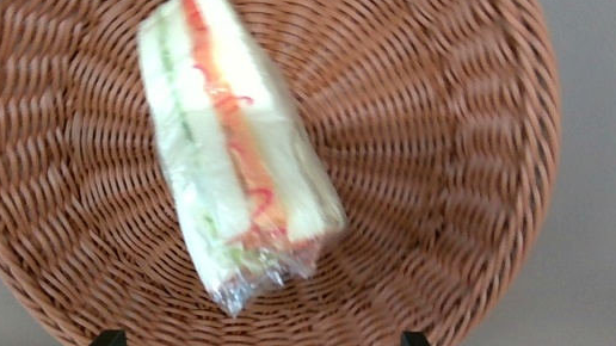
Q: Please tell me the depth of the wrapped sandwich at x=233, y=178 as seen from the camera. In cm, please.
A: 18.6 cm
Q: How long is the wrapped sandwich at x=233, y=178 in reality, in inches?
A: 5.5 in
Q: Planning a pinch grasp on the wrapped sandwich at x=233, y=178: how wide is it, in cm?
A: 6.2 cm
